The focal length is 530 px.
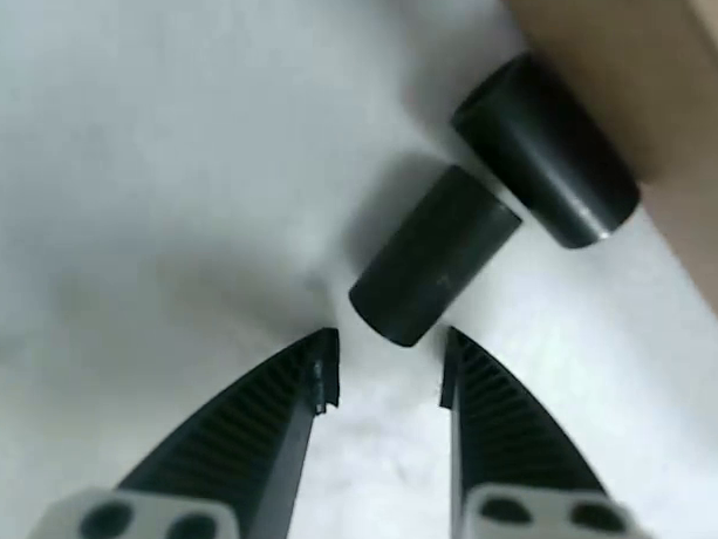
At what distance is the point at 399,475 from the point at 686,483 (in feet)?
0.26

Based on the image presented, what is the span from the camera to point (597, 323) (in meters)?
0.13

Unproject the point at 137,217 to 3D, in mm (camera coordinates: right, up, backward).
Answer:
(-49, 12, -119)

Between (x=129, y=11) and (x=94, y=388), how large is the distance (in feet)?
0.29

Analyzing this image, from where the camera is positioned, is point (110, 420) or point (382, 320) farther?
point (110, 420)

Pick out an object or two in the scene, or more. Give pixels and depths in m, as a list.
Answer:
- box [621, 74]: 0.093 m

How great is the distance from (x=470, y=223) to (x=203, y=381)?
0.250 feet

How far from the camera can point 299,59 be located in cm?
10.8

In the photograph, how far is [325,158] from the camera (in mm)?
115

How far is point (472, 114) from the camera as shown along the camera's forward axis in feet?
0.34

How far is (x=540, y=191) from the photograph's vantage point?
10.9cm

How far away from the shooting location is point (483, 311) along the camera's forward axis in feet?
0.42

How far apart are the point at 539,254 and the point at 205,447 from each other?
0.269 feet

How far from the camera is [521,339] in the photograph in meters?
0.13

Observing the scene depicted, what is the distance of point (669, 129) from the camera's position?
0.303 ft

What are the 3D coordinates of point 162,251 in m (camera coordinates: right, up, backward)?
(-0.045, 0.004, -0.121)

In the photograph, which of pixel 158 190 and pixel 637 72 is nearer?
pixel 637 72

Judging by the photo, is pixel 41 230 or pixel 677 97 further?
pixel 41 230
